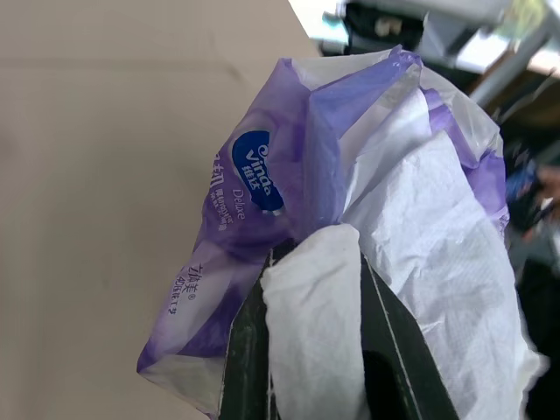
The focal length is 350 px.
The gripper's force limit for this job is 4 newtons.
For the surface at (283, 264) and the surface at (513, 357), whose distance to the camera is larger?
When the surface at (283, 264) and the surface at (513, 357) are compared by camera distance, the farther is the surface at (513, 357).
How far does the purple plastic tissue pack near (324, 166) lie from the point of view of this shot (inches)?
Looking through the camera, the purple plastic tissue pack near (324, 166) is about 3.6 inches away.
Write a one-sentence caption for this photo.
A gripper at an opened purple and white Vinda tissue pack, with a blurred background behind it.
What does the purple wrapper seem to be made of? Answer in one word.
Plastic
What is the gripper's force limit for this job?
The force limit is 4 newtons.
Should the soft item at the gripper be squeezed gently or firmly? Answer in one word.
Gently
